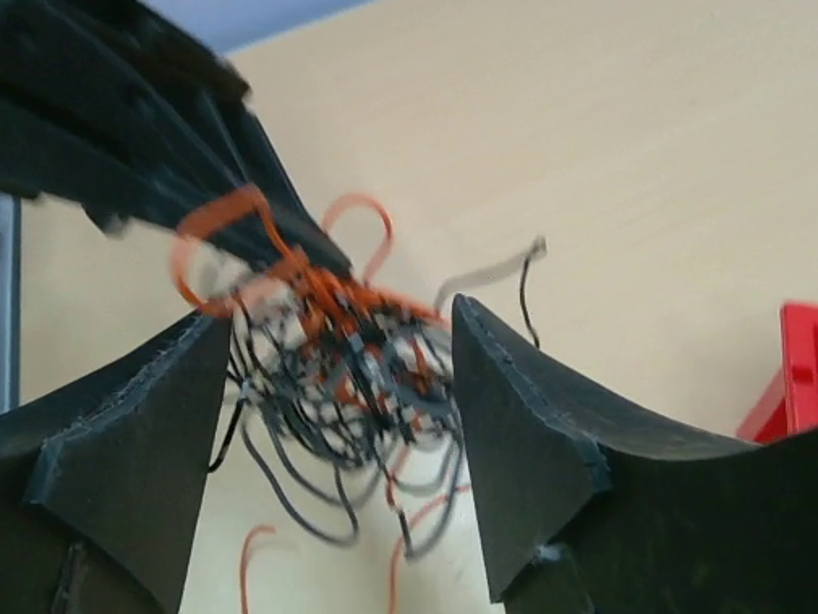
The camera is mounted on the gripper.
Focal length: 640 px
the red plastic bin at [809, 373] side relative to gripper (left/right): right
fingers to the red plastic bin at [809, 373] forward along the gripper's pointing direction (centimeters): 3
